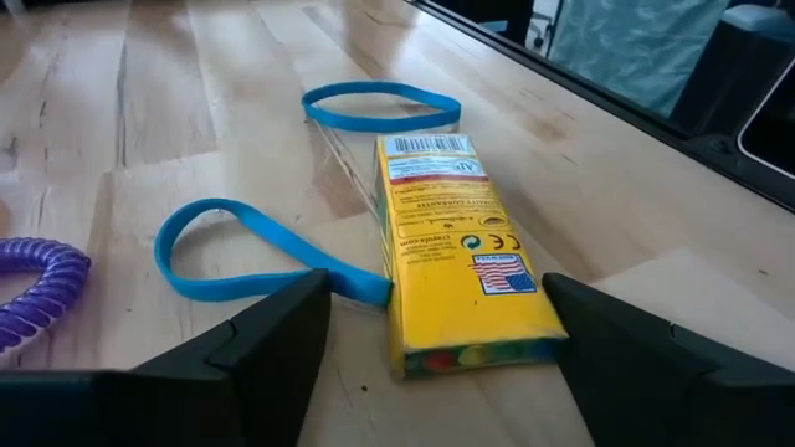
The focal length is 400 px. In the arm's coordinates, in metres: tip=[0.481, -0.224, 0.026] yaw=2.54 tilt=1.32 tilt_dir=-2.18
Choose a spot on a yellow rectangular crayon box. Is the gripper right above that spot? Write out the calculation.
Yellow rectangular crayon box: at (473, 317)
Going straight down, the gripper lands at: (437, 296)
Error right in the picture ≈ 0.006 m
Error up in the picture ≈ -0.016 m
Picture right, in the arm's axes = (cos(yaw), sin(yaw)) = (cos(2.54), sin(2.54)) = (-0.824, 0.566)
Picture up, in the arm's axes = (-sin(yaw), cos(yaw)) = (-0.566, -0.824)
Move = error right · picture right + error up · picture up = 0.006 · (-0.824, 0.566) + (-0.016) · (-0.566, -0.824) = (0.004, 0.017) m
Target = tip + move = (0.481, -0.224) + (0.004, 0.017) = (0.485, -0.207) m
Length of the move = √(0.004² + 0.017²) = 0.017 m
Lined up (within 0.02 m)? 0.017 < 0.02, so yes
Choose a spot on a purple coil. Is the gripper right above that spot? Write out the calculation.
Purple coil: at (54, 258)
Going straight down, the gripper lands at: (437, 296)
Error right in the picture ≈ -0.108 m
Error up in the picture ≈ 0.007 m
Picture right, in the arm's axes = (cos(yaw), sin(yaw)) = (cos(2.54), sin(2.54)) = (-0.824, 0.566)
Picture up, in the arm's axes = (-sin(yaw), cos(yaw)) = (-0.566, -0.824)
Move = error right · picture right + error up · picture up = -0.108 · (-0.824, 0.566) + 0.007 · (-0.566, -0.824) = (0.085, -0.067) m
Target = tip + move = (0.481, -0.224) + (0.085, -0.067) = (0.566, -0.291) m
Length of the move = √(0.085² + (-0.067)²) = 0.108 m
Lined up (within 0.02 m)? 0.108 ≥ 0.02, so no
